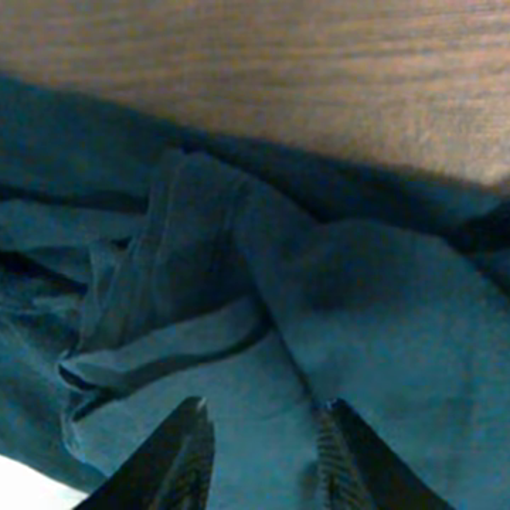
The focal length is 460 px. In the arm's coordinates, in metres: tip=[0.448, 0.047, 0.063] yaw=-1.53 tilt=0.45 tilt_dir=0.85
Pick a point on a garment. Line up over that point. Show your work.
Garment: pixel (91, 262)
Going straight down, the gripper lands at: (310, 354)
Gap right in the image ≈ -0.090 m
Gap up in the image ≈ 0.021 m
Image right, in the arm's axes = (cos(yaw), sin(yaw)) = (cos(-1.53), sin(-1.53)) = (0.041, -0.999)
Image up, in the arm's axes = (-sin(yaw), cos(yaw)) = (0.999, 0.041)
Move = gap right × image right + gap up × image up = -0.090 × (0.041, -0.999) + 0.021 × (0.999, 0.041) = (0.017, 0.091) m
Goal = tip + move = (0.448, 0.047) + (0.017, 0.091) = (0.465, 0.138) m
Length of the move = √(0.017² + 0.091²) = 0.093 m
Lined up before moving (within 0.02 m)? 0.093 ≥ 0.02, so no
